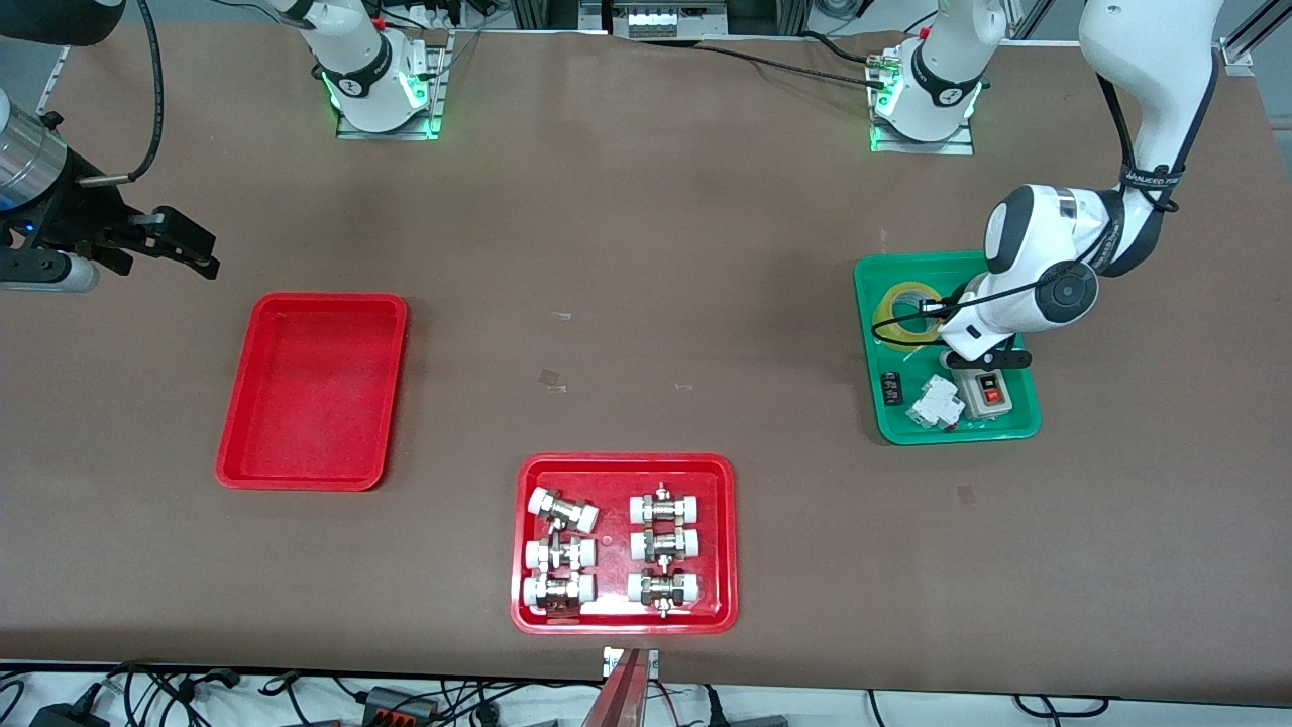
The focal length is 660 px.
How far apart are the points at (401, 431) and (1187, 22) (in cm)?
110.5
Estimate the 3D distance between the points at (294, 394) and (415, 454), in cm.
23.8
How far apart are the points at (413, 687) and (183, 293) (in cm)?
79.1
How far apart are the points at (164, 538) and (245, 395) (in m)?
0.24
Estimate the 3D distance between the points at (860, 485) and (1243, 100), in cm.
113.2
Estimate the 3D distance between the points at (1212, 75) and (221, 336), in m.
1.40
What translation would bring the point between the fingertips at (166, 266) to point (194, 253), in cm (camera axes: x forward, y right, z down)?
-5.7, 6.9, -0.3
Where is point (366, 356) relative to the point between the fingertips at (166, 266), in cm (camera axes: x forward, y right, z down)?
43.5, 2.5, 9.0
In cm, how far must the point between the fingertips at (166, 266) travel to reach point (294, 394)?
45.1
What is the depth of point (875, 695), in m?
0.95
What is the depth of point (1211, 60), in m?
0.65
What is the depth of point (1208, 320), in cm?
114.1
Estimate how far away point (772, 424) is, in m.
1.08
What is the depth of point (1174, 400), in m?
1.10
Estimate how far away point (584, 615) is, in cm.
97.9
